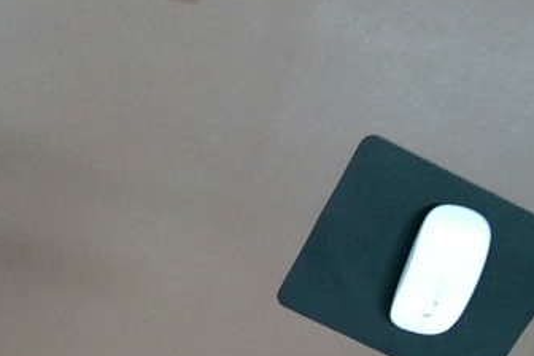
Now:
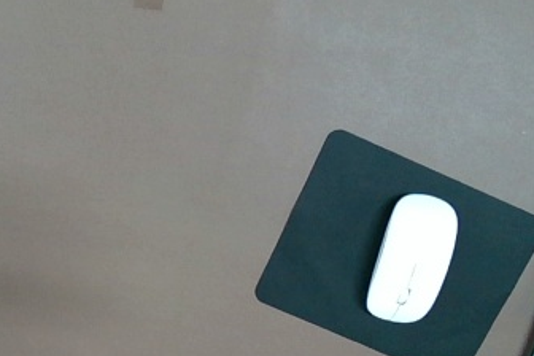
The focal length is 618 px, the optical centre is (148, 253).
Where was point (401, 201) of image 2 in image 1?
[433, 211]
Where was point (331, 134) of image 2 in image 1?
[365, 138]
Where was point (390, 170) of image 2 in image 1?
[423, 179]
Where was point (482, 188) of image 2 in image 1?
[517, 202]
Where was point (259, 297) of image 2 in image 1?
[281, 301]
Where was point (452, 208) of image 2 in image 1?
[485, 221]
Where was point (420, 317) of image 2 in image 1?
[444, 329]
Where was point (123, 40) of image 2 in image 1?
[156, 32]
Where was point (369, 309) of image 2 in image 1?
[392, 319]
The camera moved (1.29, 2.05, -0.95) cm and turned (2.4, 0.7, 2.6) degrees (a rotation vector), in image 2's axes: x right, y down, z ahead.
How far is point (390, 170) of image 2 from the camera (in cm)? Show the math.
Same point in image 1: (423, 179)
Lens distortion: small
Corrected for the turn = (423, 179) rotated by (-2.4, -0.7, -2.6) degrees = (410, 193)
Disparity in y = 193 - 170 = 23 px
Pixels from centre = 193 - 253 = -60 px
Depth = (focal length × move down - pixels from centre × move ahead) / disparity = (618 × 2.05 - (-60) × (-0.95)) / 23 = (1266.9 - 57) / 23 = 1209.9 / 23 = 52.6 cm
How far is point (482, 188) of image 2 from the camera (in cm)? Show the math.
Same point in image 1: (517, 202)
Lens distortion: small
Corrected for the turn = (517, 202) rotated by (-2.4, -0.7, -2.6) degrees = (504, 212)
Disparity in y = 212 - 188 = 24 px
Pixels from centre = 212 - 253 = -41 px
Depth = (focal length × move down - pixels from centre × move ahead) / disparity = (618 × 2.05 - (-41) × (-0.95)) / 24 = (1266.9 - 38.95) / 24 = 1227.95 / 24 = 51.2 cm
